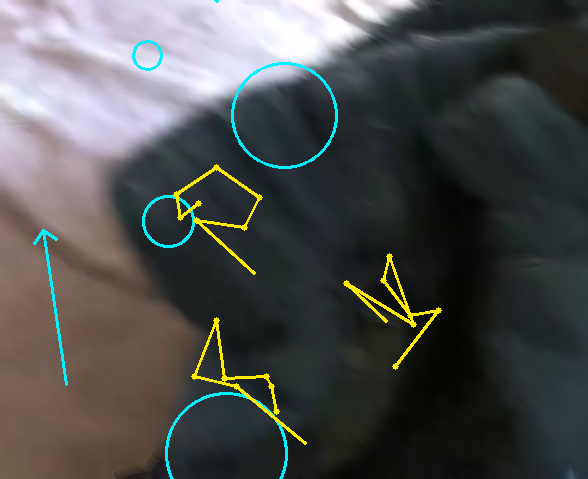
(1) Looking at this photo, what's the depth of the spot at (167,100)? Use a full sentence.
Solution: The spot at (167,100) has a depth from the camera of 22.8 centimetres.
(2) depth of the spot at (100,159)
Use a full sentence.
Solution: The camera sees the spot at (100,159) at a depth of 18.3 centimetres.
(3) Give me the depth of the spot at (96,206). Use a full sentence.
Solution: The range from the camera to the spot at (96,206) is 16.6 centimetres.
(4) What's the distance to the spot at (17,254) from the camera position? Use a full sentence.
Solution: The spot at (17,254) appears at a camera distance of 14.1 centimetres.
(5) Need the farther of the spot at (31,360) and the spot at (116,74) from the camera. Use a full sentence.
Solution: When the spot at (31,360) and the spot at (116,74) are compared by camera distance, the farther is the spot at (116,74).
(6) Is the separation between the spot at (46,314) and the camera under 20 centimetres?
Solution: Yes
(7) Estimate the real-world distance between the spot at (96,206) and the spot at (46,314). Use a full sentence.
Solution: A straight line from the spot at (96,206) to the spot at (46,314) would be 4.5 centimetres long.
